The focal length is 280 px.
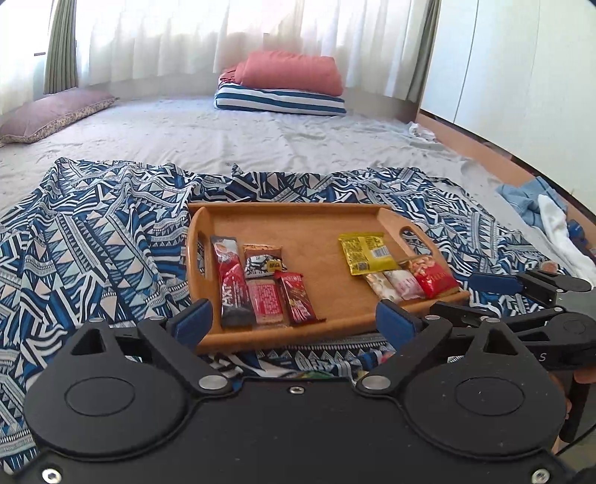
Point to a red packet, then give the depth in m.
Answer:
(432,279), 0.339 m

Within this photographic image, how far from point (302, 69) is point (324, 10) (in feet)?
1.738

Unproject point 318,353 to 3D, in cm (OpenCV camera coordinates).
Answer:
(2.3, 12.2, 26.8)

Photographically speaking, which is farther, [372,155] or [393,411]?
[372,155]

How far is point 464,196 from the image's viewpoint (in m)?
0.719

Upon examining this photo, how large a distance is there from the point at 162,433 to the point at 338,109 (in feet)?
4.743

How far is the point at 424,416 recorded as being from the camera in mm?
45

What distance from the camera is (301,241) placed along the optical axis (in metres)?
0.414

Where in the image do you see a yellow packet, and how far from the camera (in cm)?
(366,249), 40.0 cm

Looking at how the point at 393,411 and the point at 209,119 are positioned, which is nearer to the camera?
the point at 393,411

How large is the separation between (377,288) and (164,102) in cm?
140.6

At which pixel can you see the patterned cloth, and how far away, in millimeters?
[93,253], 307 millimeters

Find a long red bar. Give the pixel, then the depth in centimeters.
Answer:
(231,283), 30.7 centimeters

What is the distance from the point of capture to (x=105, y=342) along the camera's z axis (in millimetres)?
67

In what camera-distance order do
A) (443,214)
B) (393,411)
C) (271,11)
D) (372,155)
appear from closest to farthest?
(393,411) → (443,214) → (372,155) → (271,11)

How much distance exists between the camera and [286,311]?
295mm

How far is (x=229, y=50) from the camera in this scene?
129.3 cm

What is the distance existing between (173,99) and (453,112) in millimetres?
1511

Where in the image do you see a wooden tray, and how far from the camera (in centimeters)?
[316, 223], 46.0 centimeters

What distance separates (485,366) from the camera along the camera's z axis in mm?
57

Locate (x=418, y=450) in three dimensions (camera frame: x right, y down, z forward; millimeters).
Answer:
(23, 41, 37)

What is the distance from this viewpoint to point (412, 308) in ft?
1.010

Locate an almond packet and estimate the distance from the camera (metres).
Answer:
[262,261], 0.334 metres
